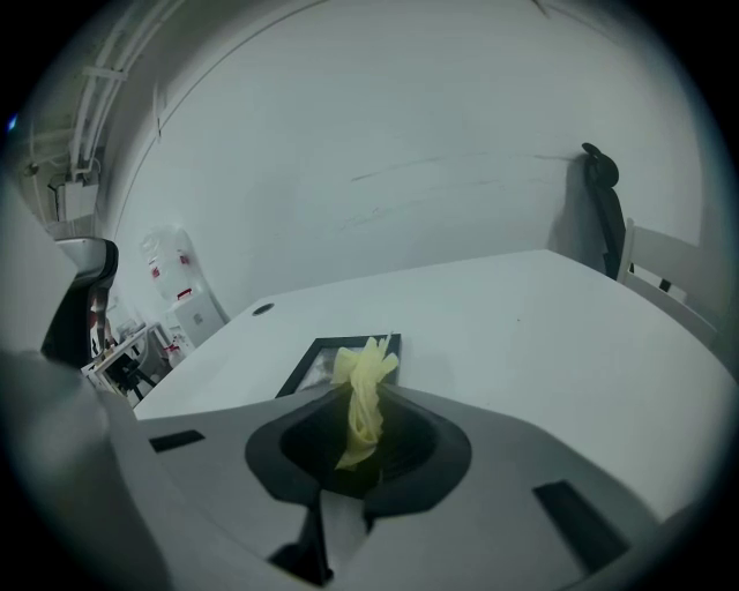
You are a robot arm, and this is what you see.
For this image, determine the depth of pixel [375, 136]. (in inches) 19.3
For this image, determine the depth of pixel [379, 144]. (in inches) 19.8
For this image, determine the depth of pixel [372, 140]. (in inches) 19.6
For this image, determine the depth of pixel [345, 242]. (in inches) 26.7
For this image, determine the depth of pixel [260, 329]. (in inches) 13.1
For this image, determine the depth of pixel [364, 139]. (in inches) 19.6
